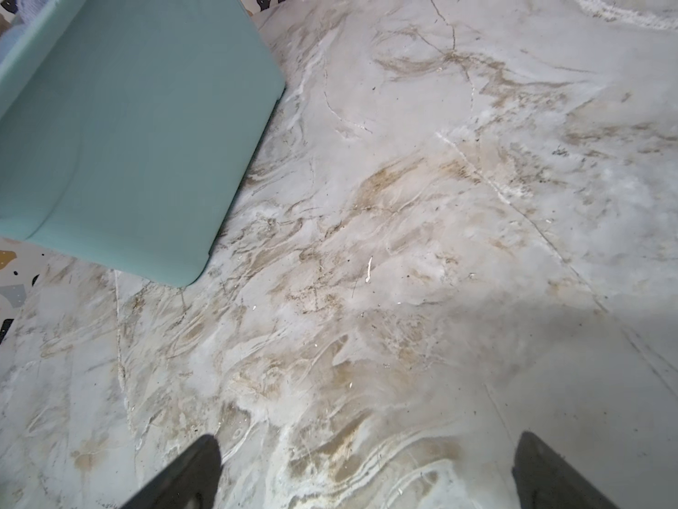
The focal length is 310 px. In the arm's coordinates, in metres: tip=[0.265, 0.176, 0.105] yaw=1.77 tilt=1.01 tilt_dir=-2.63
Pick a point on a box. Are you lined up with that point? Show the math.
Box: at (114, 134)
Going straight down, the gripper lands at: (442, 447)
Error right in the image ≈ -0.196 m
Error up in the image ≈ 0.191 m
Image right, in the arm's axes = (cos(yaw), sin(yaw)) = (cos(1.77), sin(1.77)) = (-0.198, 0.980)
Image up, in the arm's axes = (-sin(yaw), cos(yaw)) = (-0.980, -0.198)
Move = error right * image right + error up * image up = -0.196 * (-0.198, 0.980) + 0.191 * (-0.980, -0.198) = (-0.148, -0.230) m
Target = tip + move = (0.265, 0.176) + (-0.148, -0.230) = (0.117, -0.054) m
Length of the move = sqrt((-0.148)^2 + (-0.230)^2) = 0.274 m
Lined up (within 0.02 m)? 0.274 >= 0.02, so no
